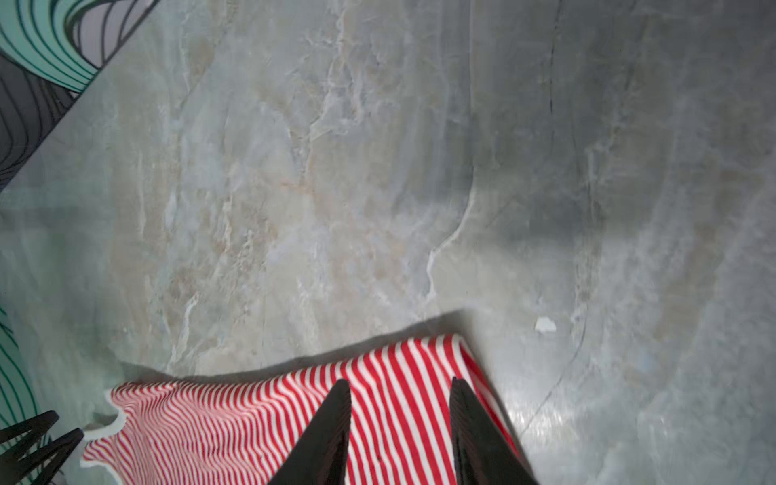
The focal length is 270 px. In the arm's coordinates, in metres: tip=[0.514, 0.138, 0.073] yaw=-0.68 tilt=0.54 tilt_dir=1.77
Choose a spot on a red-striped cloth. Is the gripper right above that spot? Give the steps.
Red-striped cloth: at (200, 433)
Where the gripper would land: (439, 324)
Error right in the picture ≈ -0.237 m
Error up in the picture ≈ -0.149 m
Picture right, in the arm's axes = (cos(yaw), sin(yaw)) = (cos(-0.68), sin(-0.68)) = (0.778, -0.629)
Picture up, in the arm's axes = (-sin(yaw), cos(yaw)) = (0.629, 0.778)
Move = error right × picture right + error up × picture up = -0.237 × (0.778, -0.629) + (-0.149) × (0.629, 0.778) = (-0.278, 0.033) m
New position = tip + move = (0.514, 0.138) + (-0.278, 0.033) = (0.236, 0.171) m
Length of the move = √((-0.278)² + 0.033²) = 0.280 m
Lined up (within 0.02 m)? 0.280 ≥ 0.02, so no
